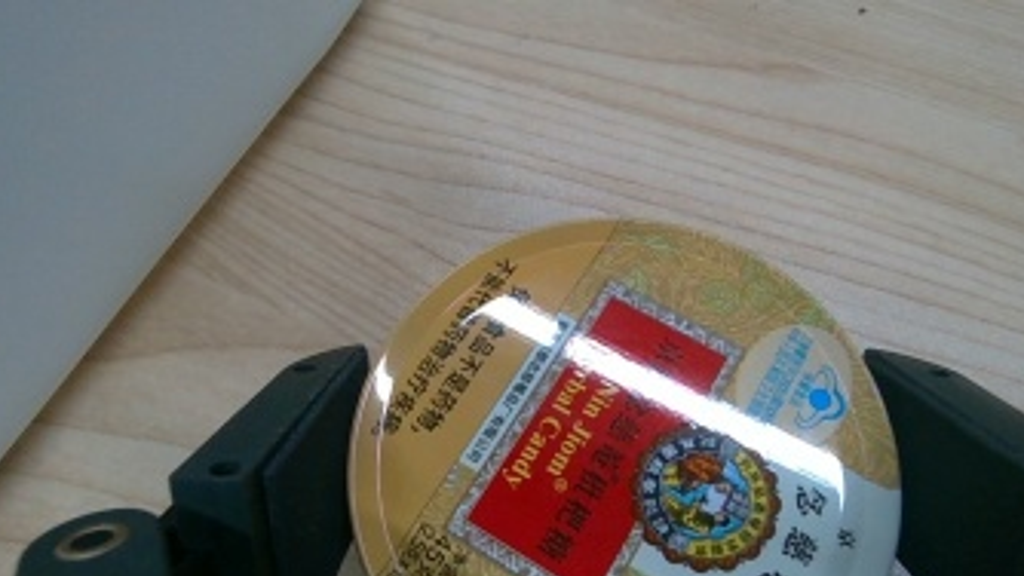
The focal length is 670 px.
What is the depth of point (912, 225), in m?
0.126
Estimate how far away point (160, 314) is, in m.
0.119
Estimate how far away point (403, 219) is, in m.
0.127
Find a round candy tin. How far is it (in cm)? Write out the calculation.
Pixel: (626, 497)
Edges: (354, 476), (896, 476)
Size in pixels = 896 - 354 = 542 px
Real size ~ 5.9 cm
Distance = focal length * real size / size in pixels = 670 * 5.9 / 542 = 7.3 cm
